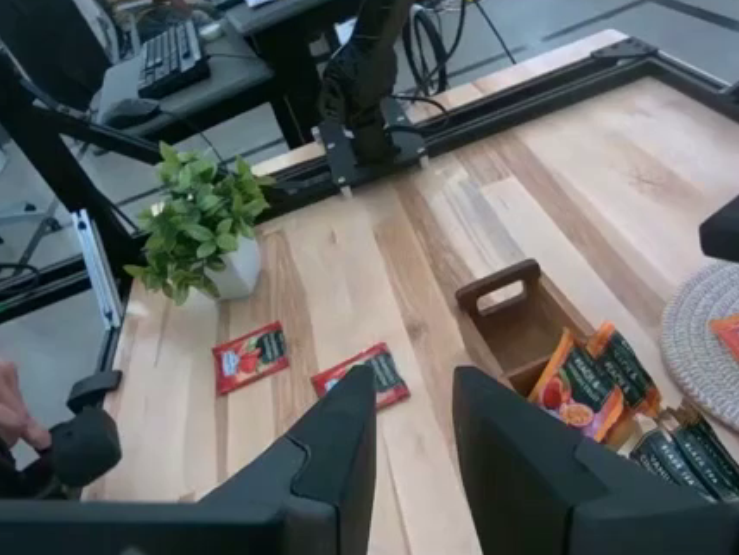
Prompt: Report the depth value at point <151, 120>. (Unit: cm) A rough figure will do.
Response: ~100cm.

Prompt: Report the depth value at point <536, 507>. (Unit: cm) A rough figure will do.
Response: ~7cm.

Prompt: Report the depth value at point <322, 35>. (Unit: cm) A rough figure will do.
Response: ~104cm.

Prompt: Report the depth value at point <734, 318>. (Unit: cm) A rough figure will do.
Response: ~41cm.

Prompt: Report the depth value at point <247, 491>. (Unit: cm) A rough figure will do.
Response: ~6cm.

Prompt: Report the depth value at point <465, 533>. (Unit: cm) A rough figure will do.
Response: ~36cm.

